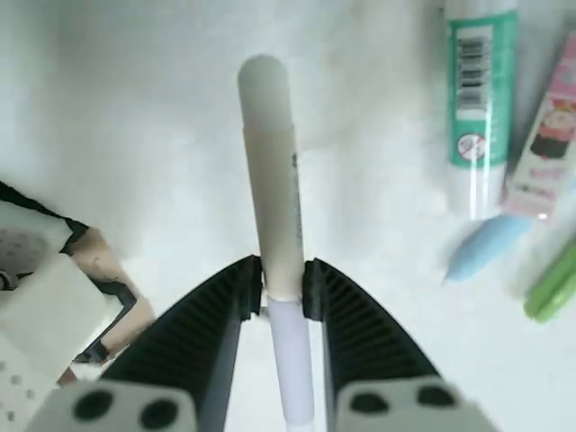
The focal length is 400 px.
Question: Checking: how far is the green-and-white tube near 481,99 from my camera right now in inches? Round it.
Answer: 5 in

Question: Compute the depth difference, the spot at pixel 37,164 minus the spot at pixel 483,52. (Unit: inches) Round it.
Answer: 3 in

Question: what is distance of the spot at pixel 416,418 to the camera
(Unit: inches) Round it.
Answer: 3 in

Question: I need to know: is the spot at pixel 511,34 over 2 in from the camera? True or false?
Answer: True

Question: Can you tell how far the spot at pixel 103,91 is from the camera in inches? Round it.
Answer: 7 in

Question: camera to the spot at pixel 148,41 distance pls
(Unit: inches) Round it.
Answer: 6 in

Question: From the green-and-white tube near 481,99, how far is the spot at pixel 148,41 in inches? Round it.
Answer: 5 in

